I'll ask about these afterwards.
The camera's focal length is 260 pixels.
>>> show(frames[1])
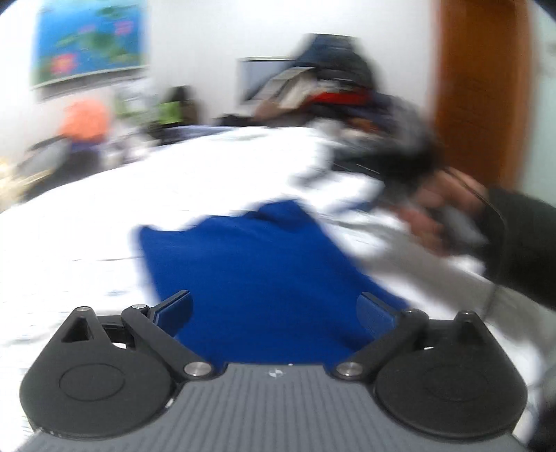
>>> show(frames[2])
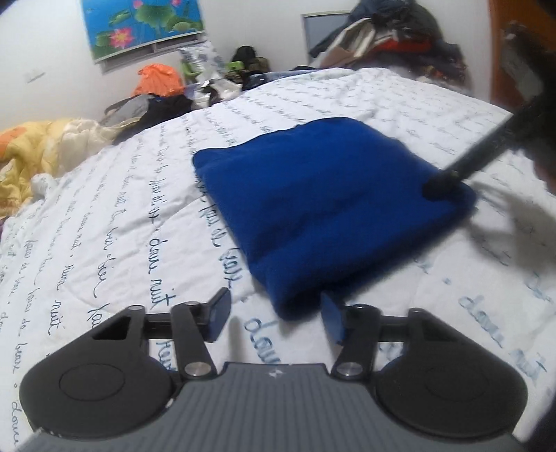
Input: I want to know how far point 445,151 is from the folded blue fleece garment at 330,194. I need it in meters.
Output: About 0.226 m
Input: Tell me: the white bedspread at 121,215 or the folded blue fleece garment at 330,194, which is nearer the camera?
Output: The folded blue fleece garment
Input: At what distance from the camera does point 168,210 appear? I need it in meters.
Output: About 0.285 m
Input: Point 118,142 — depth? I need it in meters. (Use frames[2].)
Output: About 0.642 m
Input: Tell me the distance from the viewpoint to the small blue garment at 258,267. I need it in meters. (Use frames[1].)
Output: About 0.277 m
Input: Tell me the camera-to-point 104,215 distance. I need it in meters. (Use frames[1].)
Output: About 0.405 m
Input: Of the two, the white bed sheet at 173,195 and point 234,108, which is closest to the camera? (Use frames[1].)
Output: The white bed sheet at 173,195
